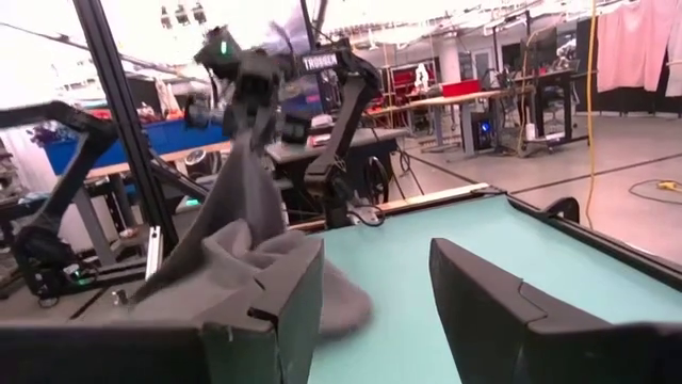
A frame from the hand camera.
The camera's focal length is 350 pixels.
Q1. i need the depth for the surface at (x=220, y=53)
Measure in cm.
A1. Close to 51.3 centimeters.

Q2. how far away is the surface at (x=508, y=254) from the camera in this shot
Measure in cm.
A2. Looks like 54.9 centimeters.

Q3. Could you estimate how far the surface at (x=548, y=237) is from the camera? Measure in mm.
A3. Depth: 577 millimeters.

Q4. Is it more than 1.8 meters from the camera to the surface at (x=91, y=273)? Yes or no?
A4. No

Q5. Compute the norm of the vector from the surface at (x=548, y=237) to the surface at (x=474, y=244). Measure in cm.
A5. About 11.9 centimeters apart.

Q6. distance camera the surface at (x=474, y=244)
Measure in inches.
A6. The surface at (x=474, y=244) sits about 23.6 inches away.

